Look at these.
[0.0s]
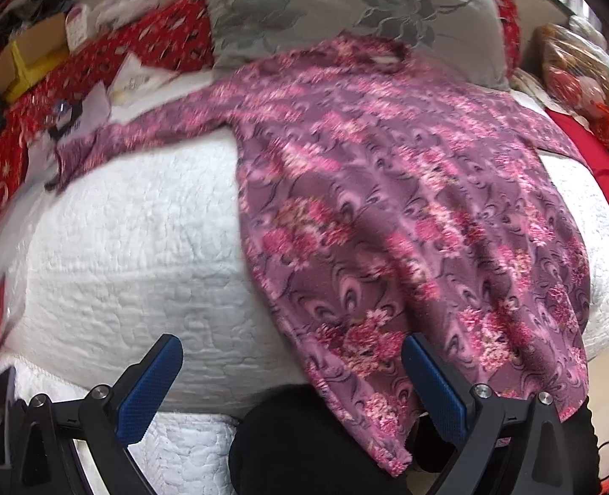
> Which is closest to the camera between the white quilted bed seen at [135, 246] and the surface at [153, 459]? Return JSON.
{"estimate": "surface at [153, 459]"}
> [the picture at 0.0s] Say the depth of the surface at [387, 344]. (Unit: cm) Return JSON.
{"estimate_cm": 16.8}
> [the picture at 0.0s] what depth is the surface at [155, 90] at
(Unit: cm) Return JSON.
{"estimate_cm": 44.5}
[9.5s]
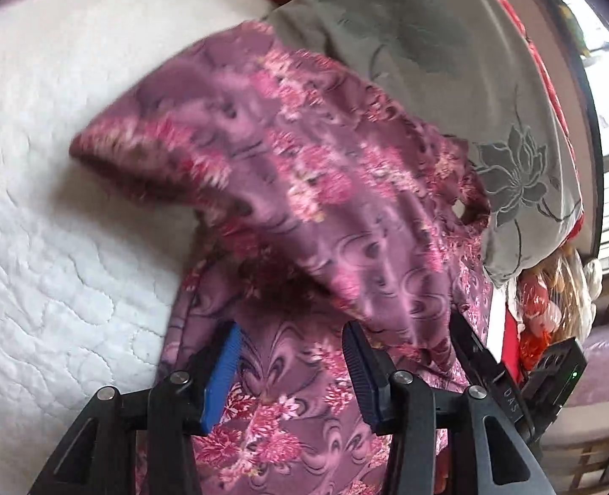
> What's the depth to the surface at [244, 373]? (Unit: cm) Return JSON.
{"estimate_cm": 11.9}
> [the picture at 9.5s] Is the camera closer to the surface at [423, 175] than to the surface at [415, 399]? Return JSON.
{"estimate": false}
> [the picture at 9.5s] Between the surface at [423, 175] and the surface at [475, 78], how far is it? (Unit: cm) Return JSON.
{"estimate_cm": 14.6}
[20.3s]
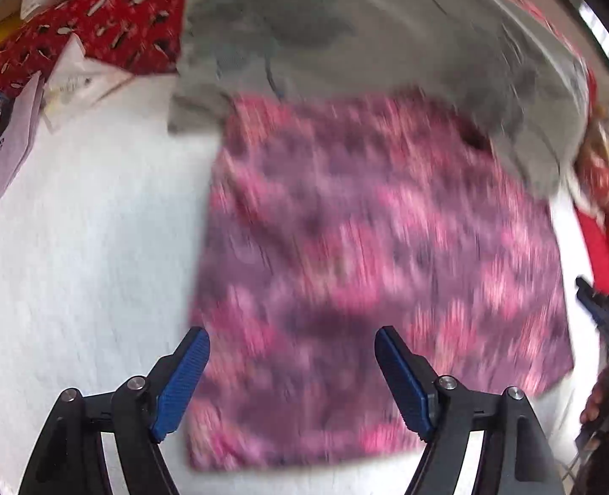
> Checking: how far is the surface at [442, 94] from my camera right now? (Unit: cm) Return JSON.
{"estimate_cm": 22.5}
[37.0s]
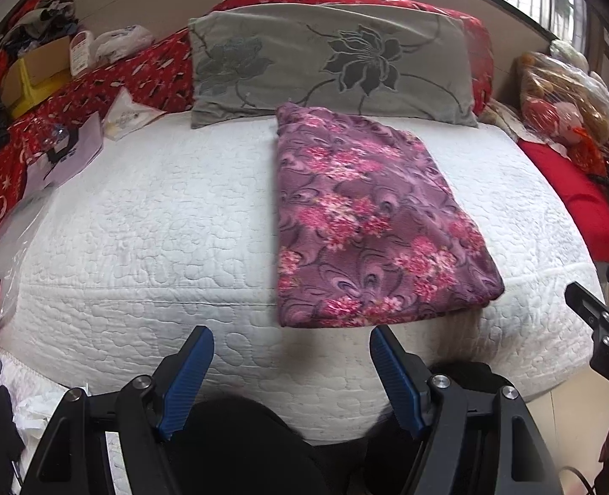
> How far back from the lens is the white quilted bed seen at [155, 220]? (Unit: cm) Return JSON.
{"estimate_cm": 26.4}
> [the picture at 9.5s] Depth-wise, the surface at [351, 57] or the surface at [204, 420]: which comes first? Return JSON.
{"estimate": "surface at [204, 420]"}
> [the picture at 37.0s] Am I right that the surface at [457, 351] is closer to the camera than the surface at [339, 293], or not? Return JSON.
{"estimate": false}
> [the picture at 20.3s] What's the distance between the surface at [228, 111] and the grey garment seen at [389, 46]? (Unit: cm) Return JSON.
{"estimate_cm": 17.6}
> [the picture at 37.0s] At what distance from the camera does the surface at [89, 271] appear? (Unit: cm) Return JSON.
{"estimate_cm": 21.6}
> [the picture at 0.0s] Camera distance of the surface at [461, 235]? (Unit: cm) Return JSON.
{"estimate_cm": 19.1}
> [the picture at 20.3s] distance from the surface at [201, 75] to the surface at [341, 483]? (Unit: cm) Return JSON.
{"estimate_cm": 36.6}
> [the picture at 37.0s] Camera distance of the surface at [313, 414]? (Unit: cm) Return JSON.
{"estimate_cm": 21.2}
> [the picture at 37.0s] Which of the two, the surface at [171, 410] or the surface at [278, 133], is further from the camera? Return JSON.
{"estimate": "surface at [278, 133]"}
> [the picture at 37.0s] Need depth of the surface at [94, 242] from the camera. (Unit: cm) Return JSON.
{"estimate_cm": 23.5}
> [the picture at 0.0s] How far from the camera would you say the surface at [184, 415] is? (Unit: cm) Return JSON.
{"estimate_cm": 17.2}
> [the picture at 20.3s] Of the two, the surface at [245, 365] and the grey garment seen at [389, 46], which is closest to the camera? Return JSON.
{"estimate": "surface at [245, 365]"}
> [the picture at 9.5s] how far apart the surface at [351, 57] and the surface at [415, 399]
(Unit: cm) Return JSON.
{"estimate_cm": 27.2}
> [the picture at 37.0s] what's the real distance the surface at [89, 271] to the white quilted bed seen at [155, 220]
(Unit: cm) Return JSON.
{"estimate_cm": 10.0}
